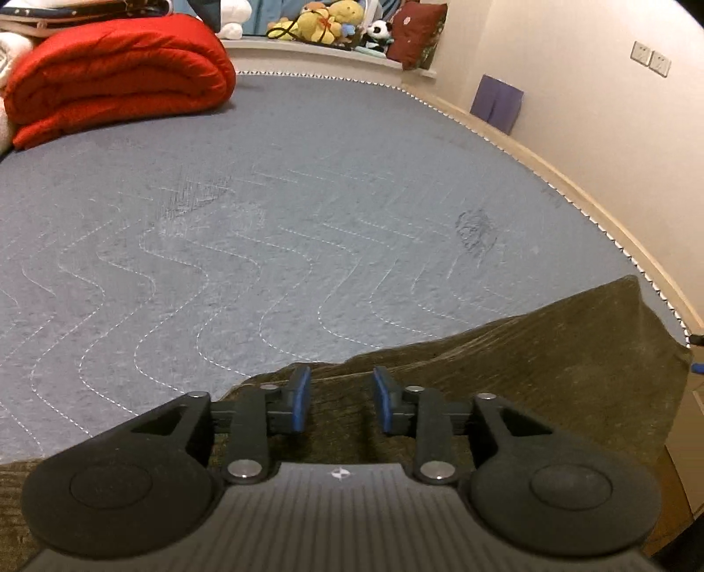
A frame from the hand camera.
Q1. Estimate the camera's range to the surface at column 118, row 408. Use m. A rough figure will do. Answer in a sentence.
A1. The surface at column 118, row 408 lies at roughly 0.20 meters from the camera.

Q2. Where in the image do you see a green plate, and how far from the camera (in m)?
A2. I can't spot any green plate.

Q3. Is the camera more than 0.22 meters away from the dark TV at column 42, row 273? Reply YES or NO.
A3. There isn't a dark TV in this view.

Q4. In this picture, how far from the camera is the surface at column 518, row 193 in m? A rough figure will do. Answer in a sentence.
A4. The camera's distance to the surface at column 518, row 193 comes out to 0.72 meters.

